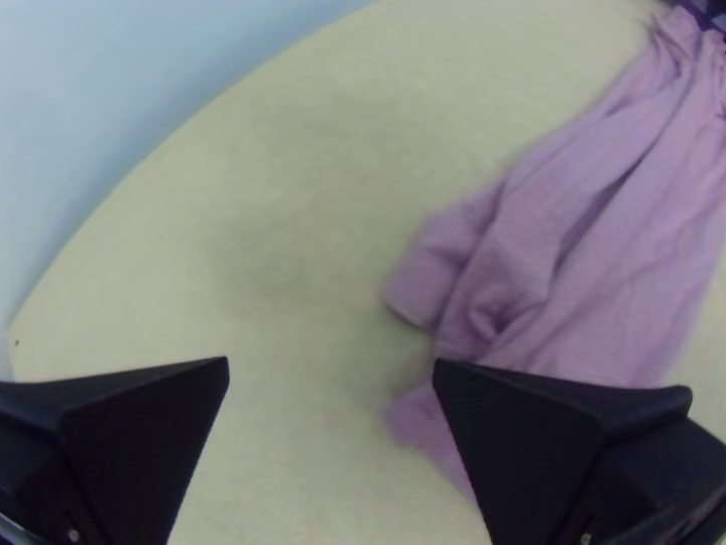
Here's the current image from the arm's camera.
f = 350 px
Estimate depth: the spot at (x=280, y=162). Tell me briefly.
Looks like 212 millimetres.
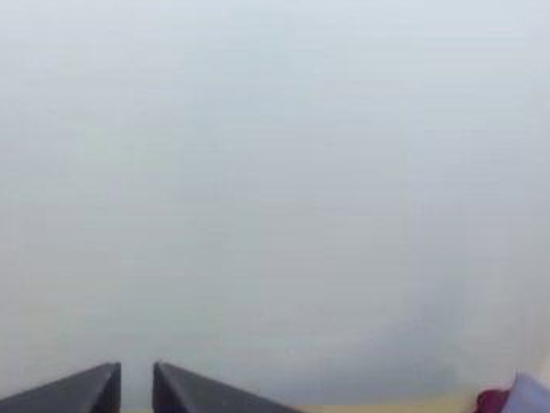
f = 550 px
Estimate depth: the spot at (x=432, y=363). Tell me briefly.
Looks like 951 millimetres.
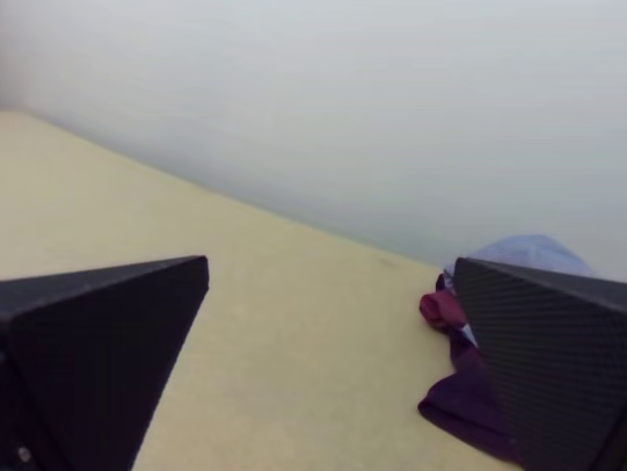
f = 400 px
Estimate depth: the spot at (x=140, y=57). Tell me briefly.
Looks like 647 millimetres.
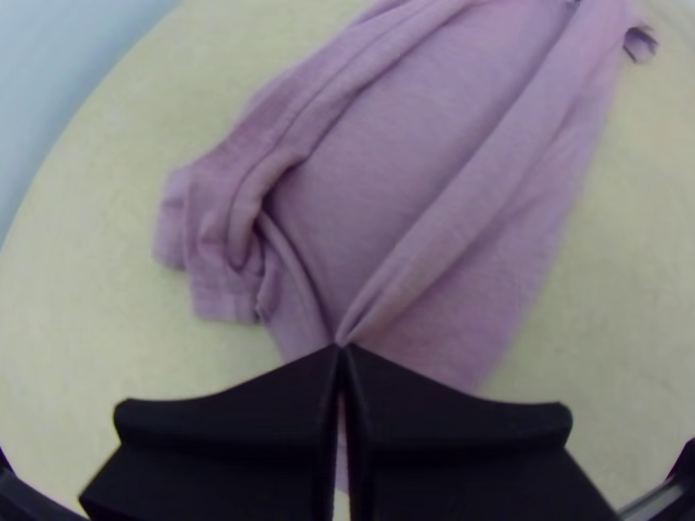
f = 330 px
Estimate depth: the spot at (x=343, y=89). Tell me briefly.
Looks like 176 millimetres.
